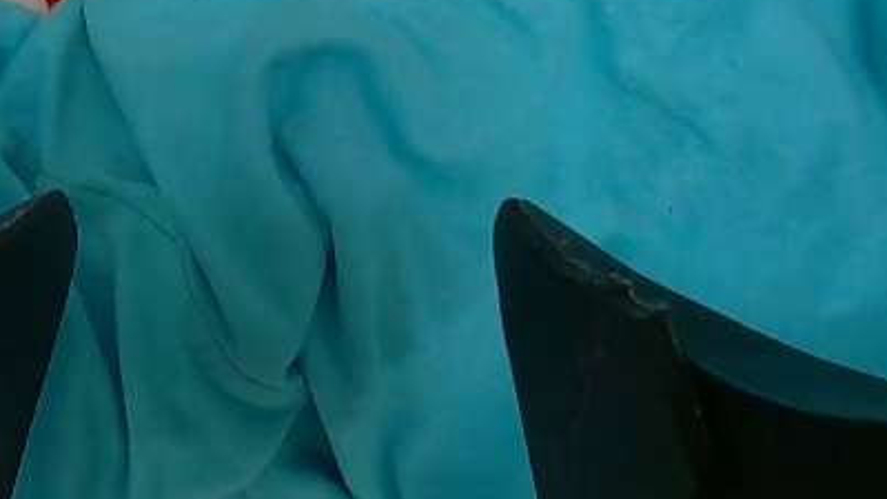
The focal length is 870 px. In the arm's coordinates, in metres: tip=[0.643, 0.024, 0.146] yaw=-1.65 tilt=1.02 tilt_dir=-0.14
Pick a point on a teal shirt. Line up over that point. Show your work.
Teal shirt: pixel (708, 18)
Spot straight below the gripper: (269, 221)
Gap right in the picture ≈ 0.113 m
Gap up in the picture ≈ 0.054 m
Picture right, in the arm's axes = (cos(yaw), sin(yaw)) = (cos(-1.65), sin(-1.65)) = (-0.079, -0.997)
Picture up, in the arm's axes = (-sin(yaw), cos(yaw)) = (0.997, -0.079)
Move = gap right · picture right + gap up · picture up = 0.113 · (-0.079, -0.997) + 0.054 · (0.997, -0.079) = (0.045, -0.117) m
Target = tip + move = (0.643, 0.024) + (0.045, -0.117) = (0.688, -0.093) m
Length of the move = √(0.045² + (-0.117)²) = 0.125 m
Lined up before moving (within 0.02 m)? 0.125 ≥ 0.02, so no
